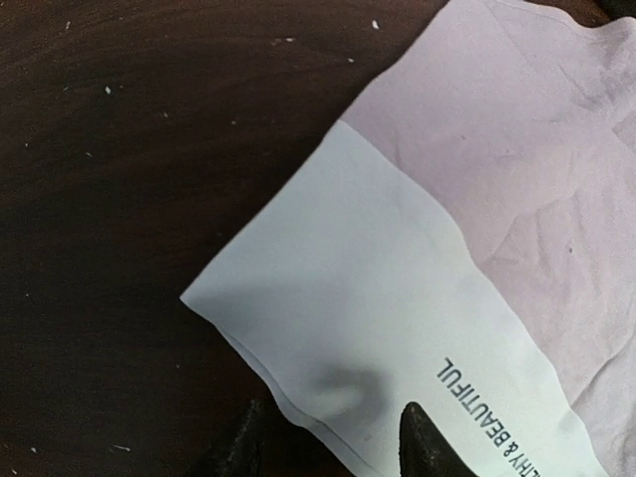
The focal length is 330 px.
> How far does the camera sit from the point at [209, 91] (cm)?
About 10.5 centimetres.
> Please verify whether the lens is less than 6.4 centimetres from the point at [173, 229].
Nope.
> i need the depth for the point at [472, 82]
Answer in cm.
About 10.7 centimetres.
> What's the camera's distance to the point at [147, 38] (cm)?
About 10.4 centimetres.
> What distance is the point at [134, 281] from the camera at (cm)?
About 10.0 centimetres.
